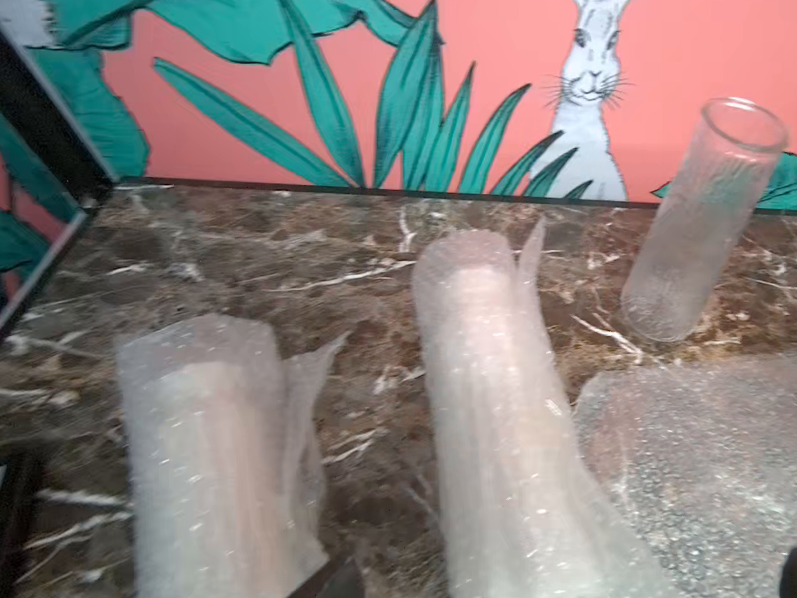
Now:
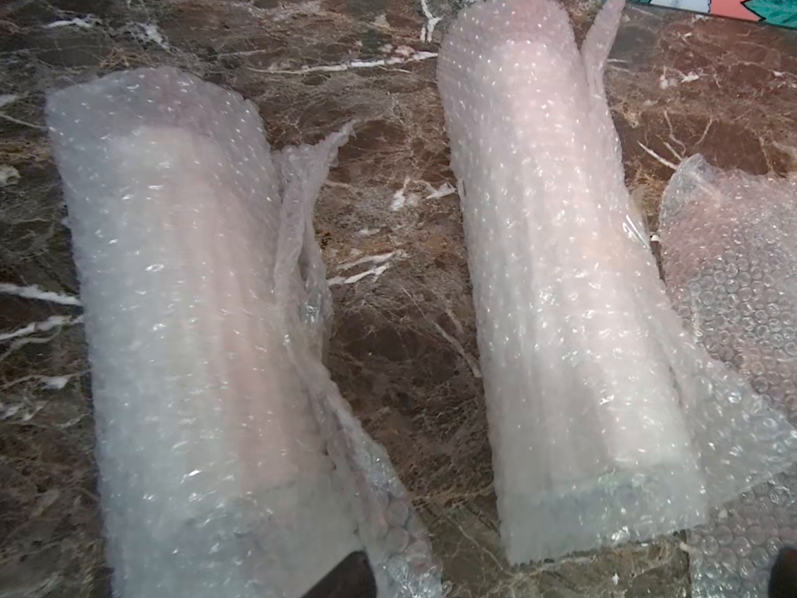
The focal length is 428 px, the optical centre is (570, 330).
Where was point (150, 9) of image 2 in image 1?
[190, 251]
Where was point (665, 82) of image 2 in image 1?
[592, 264]
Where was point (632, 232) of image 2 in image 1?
[556, 410]
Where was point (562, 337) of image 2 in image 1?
[500, 504]
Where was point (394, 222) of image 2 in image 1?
[376, 403]
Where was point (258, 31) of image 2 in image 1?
[273, 259]
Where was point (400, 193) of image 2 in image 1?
[381, 379]
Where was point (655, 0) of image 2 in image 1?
[584, 197]
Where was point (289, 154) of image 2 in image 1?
[295, 363]
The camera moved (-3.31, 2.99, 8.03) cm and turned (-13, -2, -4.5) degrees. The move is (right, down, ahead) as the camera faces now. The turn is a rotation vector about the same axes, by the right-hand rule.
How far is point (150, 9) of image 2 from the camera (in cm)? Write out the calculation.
Match in image 1: (190, 251)
Lens distortion: small, but non-square pixels can throw off triangulation
Depth: about 31.5 cm
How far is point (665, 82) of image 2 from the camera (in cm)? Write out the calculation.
Match in image 1: (592, 264)
Lens distortion: small, but non-square pixels can throw off triangulation
Depth: about 38.0 cm
